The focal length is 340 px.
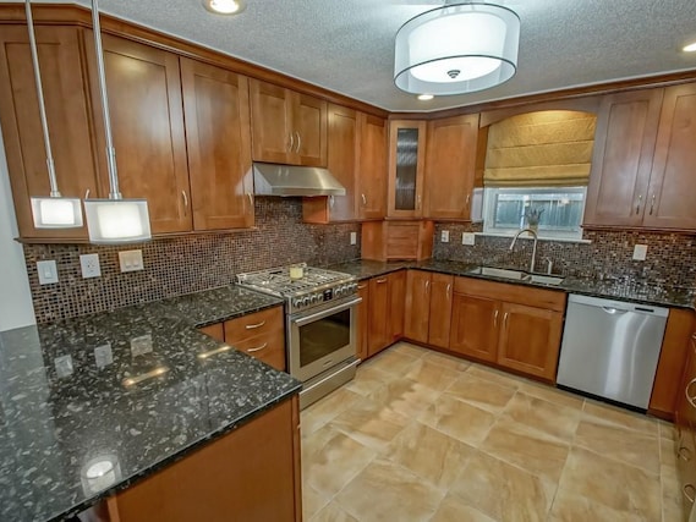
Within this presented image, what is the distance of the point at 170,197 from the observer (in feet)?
6.43

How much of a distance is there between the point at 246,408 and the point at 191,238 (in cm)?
159

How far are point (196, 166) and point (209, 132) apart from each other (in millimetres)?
229

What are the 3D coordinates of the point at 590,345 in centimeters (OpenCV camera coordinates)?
(180, 62, 252)

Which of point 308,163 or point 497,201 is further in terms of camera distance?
point 497,201

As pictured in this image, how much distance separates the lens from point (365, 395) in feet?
8.78

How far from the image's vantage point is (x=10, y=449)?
34.8 inches

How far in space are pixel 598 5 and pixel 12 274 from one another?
303cm

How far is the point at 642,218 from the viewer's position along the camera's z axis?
2.44 meters

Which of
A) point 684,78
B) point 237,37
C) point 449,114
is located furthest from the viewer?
point 449,114

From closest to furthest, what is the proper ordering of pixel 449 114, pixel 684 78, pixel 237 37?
pixel 237 37 < pixel 684 78 < pixel 449 114

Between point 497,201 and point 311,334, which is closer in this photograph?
point 311,334

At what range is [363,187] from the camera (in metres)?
3.19

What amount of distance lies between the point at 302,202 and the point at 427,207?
1266 millimetres

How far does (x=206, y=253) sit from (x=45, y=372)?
1237mm

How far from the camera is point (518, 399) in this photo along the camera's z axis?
2.63m

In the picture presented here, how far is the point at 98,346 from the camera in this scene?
4.97 feet

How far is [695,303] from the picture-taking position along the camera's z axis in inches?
86.3

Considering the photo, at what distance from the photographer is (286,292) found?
7.59ft

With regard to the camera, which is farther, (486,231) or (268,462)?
(486,231)

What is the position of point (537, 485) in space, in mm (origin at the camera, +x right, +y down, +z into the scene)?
(1027, 1218, 1846)

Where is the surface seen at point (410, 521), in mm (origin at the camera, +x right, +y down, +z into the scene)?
(302, 1257, 1654)

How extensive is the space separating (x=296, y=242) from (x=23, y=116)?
6.04 feet
